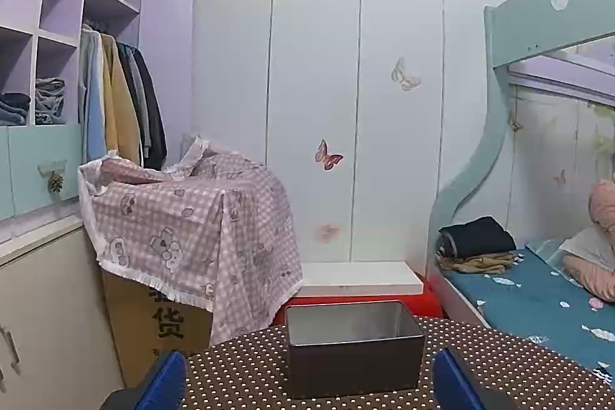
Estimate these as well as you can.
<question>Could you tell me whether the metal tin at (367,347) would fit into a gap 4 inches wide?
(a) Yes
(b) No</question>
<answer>b</answer>
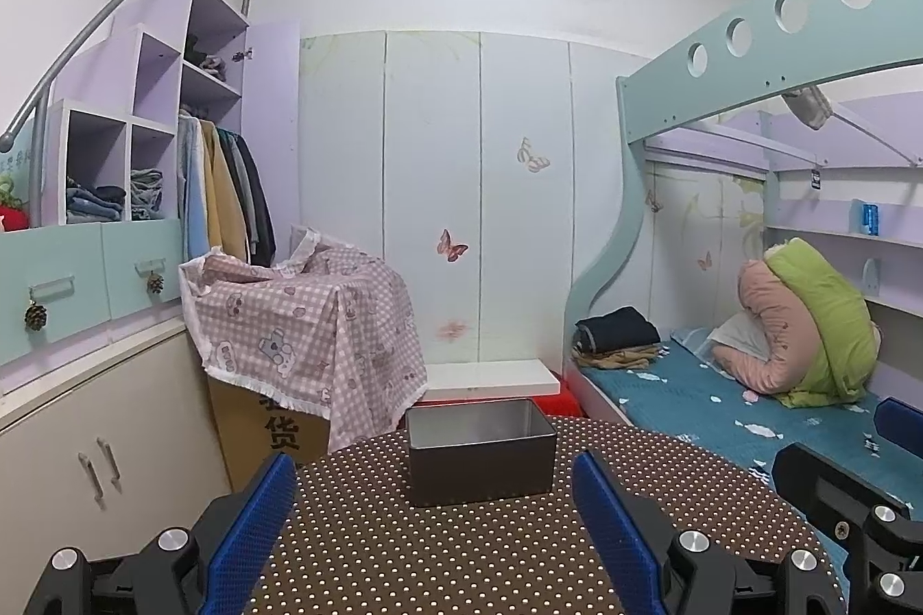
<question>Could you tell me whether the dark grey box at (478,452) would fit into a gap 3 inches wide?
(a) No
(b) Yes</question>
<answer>a</answer>
